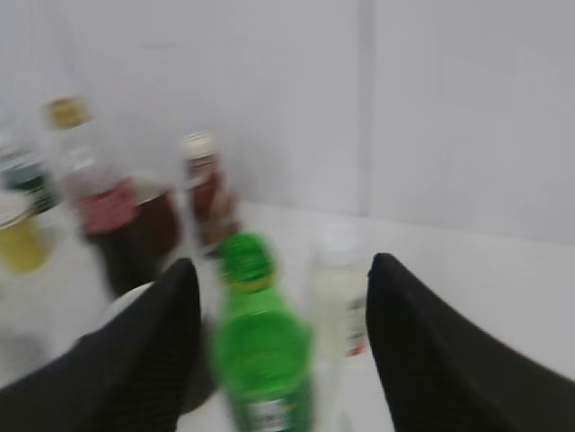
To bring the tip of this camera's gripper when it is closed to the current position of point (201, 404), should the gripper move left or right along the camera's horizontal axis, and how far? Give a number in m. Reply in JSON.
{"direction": "left", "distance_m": 0.075}

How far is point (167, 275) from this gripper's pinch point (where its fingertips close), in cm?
3.3

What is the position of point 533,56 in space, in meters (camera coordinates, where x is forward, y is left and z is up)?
(0.410, -0.225, 0.132)

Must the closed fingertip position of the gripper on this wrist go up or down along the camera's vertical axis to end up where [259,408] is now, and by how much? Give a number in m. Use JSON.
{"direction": "down", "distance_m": 0.096}

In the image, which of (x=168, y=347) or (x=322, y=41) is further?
(x=322, y=41)

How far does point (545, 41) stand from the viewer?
40.0 centimetres

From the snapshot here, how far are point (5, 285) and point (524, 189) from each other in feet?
1.979

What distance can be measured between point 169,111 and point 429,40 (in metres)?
0.331

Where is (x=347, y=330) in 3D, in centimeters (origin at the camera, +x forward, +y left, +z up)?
(39.6, -5.2, -11.7)

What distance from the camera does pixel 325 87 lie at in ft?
1.610

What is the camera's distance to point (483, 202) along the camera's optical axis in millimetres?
521

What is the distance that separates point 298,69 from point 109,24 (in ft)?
0.775

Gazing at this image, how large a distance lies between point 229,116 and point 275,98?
7.0 centimetres

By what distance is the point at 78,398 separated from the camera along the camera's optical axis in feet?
0.207

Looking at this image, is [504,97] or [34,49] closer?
[504,97]

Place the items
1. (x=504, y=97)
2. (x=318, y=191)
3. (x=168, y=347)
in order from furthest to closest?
(x=318, y=191), (x=504, y=97), (x=168, y=347)

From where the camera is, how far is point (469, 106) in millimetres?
454

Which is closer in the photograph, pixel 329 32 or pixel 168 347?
pixel 168 347

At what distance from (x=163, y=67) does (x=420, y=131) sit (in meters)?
0.316

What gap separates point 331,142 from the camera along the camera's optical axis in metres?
0.531

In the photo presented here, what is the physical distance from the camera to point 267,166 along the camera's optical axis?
1.914 ft

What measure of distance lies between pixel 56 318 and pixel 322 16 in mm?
421

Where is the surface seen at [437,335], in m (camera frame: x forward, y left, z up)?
(0.080, -0.026, -0.024)

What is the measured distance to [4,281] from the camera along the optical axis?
1.714 ft

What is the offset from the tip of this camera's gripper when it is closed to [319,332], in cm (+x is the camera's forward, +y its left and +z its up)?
(25.4, -2.7, -8.7)

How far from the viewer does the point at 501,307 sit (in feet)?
1.492

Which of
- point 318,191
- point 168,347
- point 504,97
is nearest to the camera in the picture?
point 168,347
